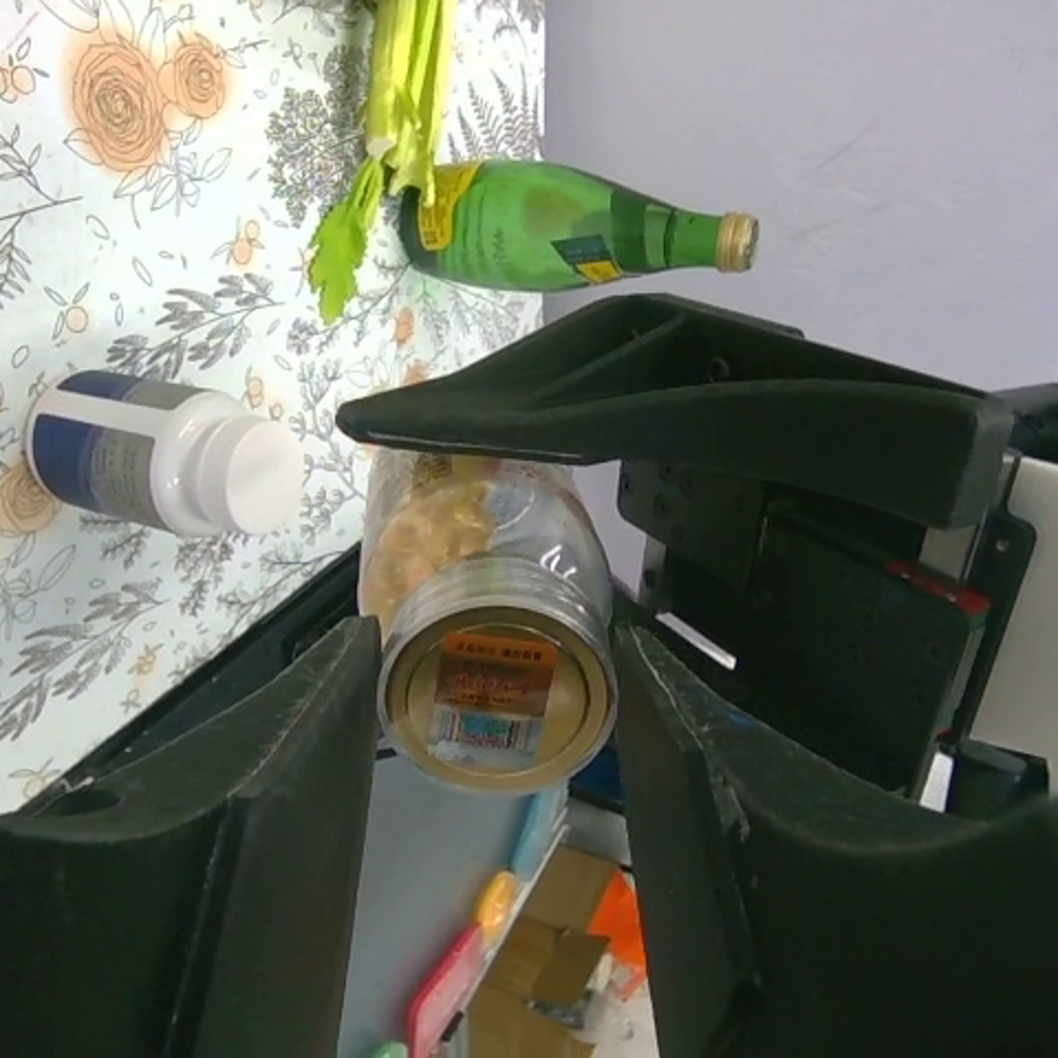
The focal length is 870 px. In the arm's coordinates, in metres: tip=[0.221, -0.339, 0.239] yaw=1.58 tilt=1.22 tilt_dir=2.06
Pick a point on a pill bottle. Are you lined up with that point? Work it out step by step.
Pill bottle: pixel (173, 457)
Spot straight below the gripper: (497, 641)
Error right in the image ≈ 0.078 m, ignoring height (the point only appears left of the landing spot because of the viewpoint)
Error up in the image ≈ -0.012 m, ignoring height (the point only appears above the landing spot because of the viewpoint)
Image right, in the arm's axes = (cos(yaw), sin(yaw)) = (cos(1.58), sin(1.58)) = (-0.009, 1.000)
Image up, in the arm's axes = (-sin(yaw), cos(yaw)) = (-1.000, -0.009)
Move = error right × image right + error up × image up = 0.078 × (-0.009, 1.000) + (-0.012) × (-1.000, -0.009) = (0.011, 0.078) m
Goal = tip + move = (0.221, -0.339) + (0.011, 0.078) = (0.232, -0.261) m
Length of the move = √(0.011² + 0.078²) = 0.079 m
Lined up (within 0.02 m)? 0.079 ≥ 0.02, so no
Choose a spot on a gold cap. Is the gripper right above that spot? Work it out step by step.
Gold cap: pixel (735, 230)
Spot straight below the gripper: (497, 641)
Error right in the image ≈ 0.333 m
Error up in the image ≈ 0.041 m
Image right, in the arm's axes = (cos(yaw), sin(yaw)) = (cos(1.58), sin(1.58)) = (-0.009, 1.000)
Image up, in the arm's axes = (-sin(yaw), cos(yaw)) = (-1.000, -0.009)
Move = error right × image right + error up × image up = 0.333 × (-0.009, 1.000) + 0.041 × (-1.000, -0.009) = (-0.044, 0.333) m
Goal = tip + move = (0.221, -0.339) + (-0.044, 0.333) = (0.177, -0.006) m
Length of the move = √((-0.044)² + 0.333²) = 0.336 m
Lined up (within 0.02 m)? 0.336 ≥ 0.02, so no
